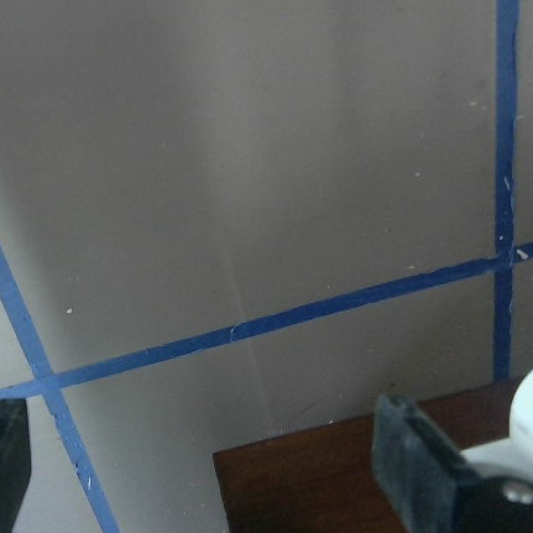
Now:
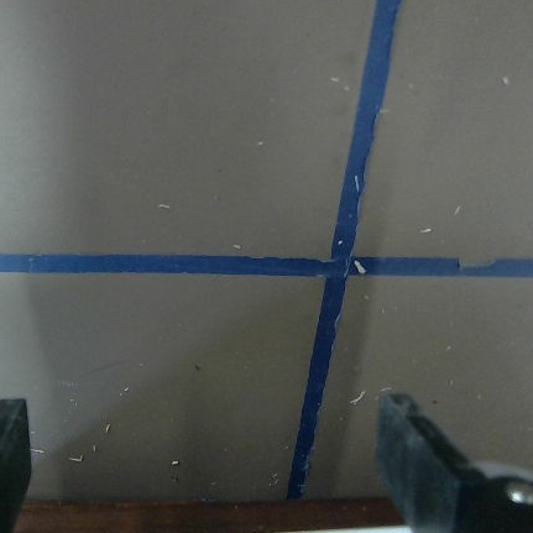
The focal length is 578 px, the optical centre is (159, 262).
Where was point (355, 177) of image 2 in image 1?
[504, 178]
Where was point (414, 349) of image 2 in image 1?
out of view
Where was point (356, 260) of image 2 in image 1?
[518, 249]
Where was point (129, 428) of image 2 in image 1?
hidden
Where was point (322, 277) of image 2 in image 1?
[490, 272]
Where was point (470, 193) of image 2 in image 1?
out of view
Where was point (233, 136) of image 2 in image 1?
[392, 176]
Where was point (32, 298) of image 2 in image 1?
[236, 364]
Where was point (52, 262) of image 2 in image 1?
[249, 328]
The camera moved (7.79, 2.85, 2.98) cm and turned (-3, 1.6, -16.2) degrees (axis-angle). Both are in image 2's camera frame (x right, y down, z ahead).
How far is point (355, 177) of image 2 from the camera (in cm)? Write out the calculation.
Same point in image 1: (504, 178)
Lens distortion: small
Without the rotation = (504, 178) rotated by (3, -1.6, 16.2) degrees = (498, 245)
Parallax in x = 498 − 355 = 143 px
Pixels from centre = 498 − 159 = 339 px
Depth = (focal length × move right − pixels from centre × move ahead) / parallax = (578 × 7.79 − 339 × 2.98) / 143 = (4502.62 − 1010.22) / 143 = 3492.4 / 143 = 24.4 cm
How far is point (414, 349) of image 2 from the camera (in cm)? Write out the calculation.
Same point in image 1: out of view, so can't triangulate
Estimated depth ≈ 28.7 cm
